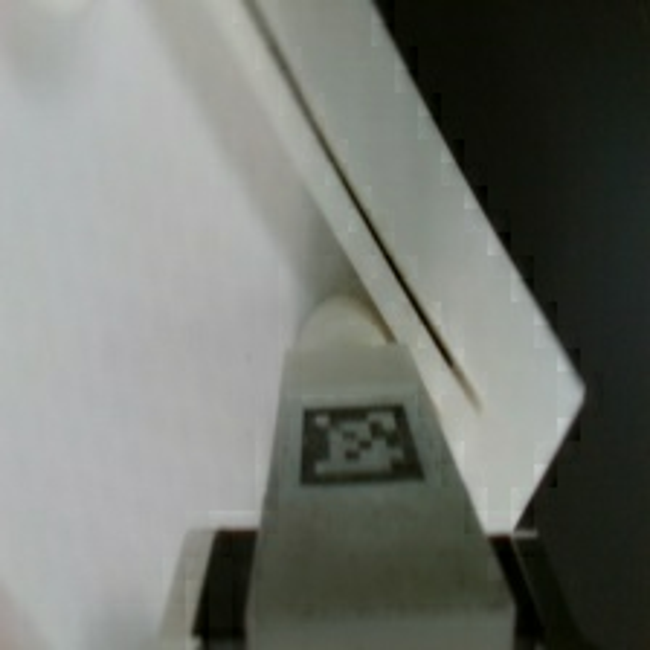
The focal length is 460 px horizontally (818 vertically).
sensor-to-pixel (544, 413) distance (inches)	4.8
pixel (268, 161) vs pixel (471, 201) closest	pixel (471, 201)
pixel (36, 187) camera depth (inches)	5.5
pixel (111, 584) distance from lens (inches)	6.0
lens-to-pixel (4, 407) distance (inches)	5.7
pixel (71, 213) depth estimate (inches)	5.5
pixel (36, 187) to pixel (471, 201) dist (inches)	5.0
